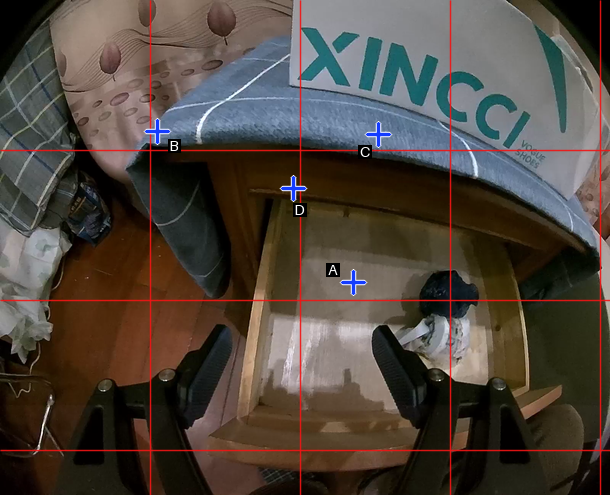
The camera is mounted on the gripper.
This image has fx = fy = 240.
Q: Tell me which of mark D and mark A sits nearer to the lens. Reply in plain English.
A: Weighing mark D against mark A for camera distance, the nearer is mark D.
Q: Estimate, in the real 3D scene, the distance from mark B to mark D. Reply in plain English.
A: Straight-line distance, mark B to mark D: 4.3 inches.
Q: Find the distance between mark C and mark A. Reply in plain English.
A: A string stretched from mark C to mark A would measure 9.1 inches.
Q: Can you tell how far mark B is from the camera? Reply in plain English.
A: The picture puts mark B at a depth of 3.3 inches.
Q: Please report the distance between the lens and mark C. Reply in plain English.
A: Relative to the camera, mark C sits at a depth of 3.2 inches.
